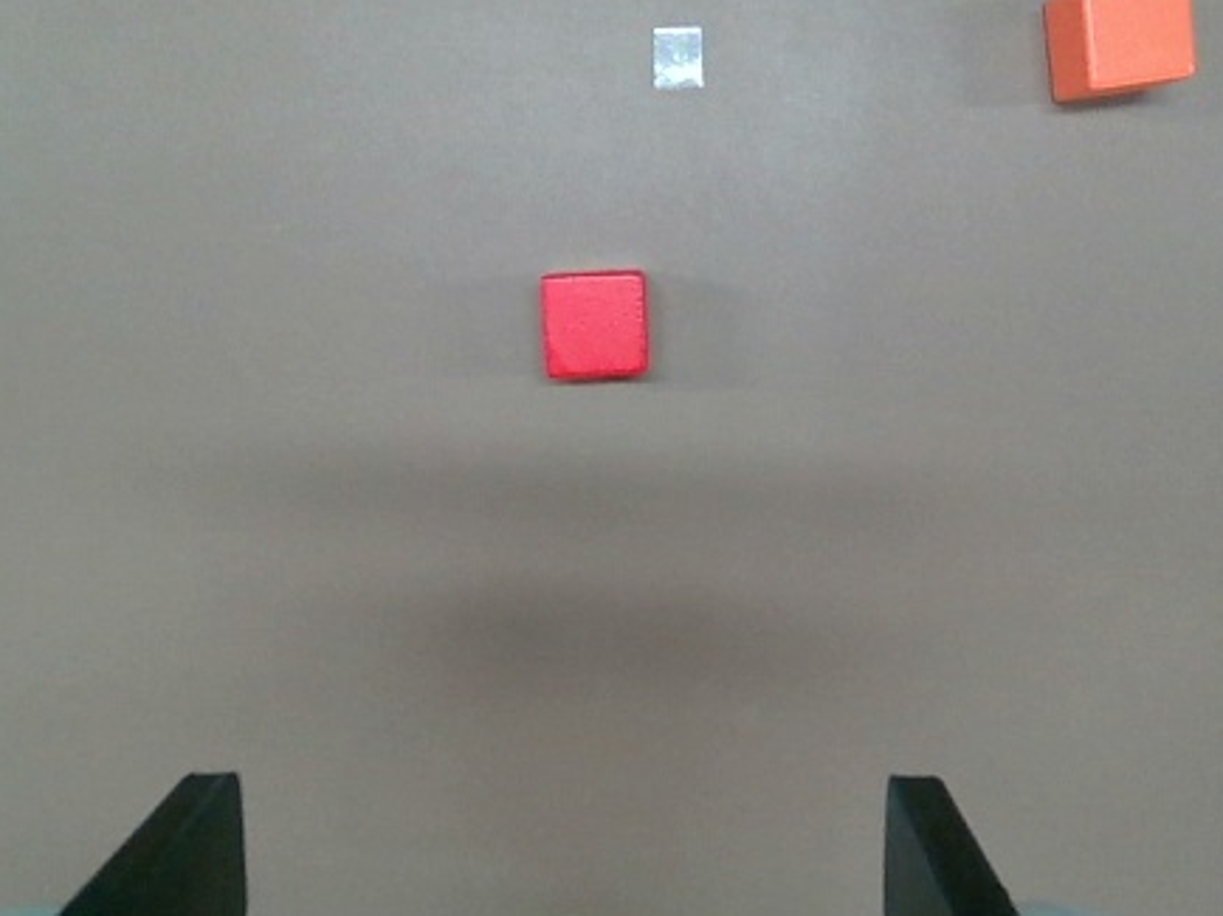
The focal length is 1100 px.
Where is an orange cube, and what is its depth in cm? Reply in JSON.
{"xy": [1120, 32], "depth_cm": 49.8}
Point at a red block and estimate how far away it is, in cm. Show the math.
Location: (593, 314)
Edges: (593, 271), (597, 378)
Span in the image = sqrt((597 - 593)**2 + (378 - 271)**2) = 107 px
Physical span ~ 5.1 cm
Depth = focal length * physical span / span in the image = 1100 * 5.1 / 107 = 52.4 cm
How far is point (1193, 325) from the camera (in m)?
0.56
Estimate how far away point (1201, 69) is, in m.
0.55
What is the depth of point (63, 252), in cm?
56.1
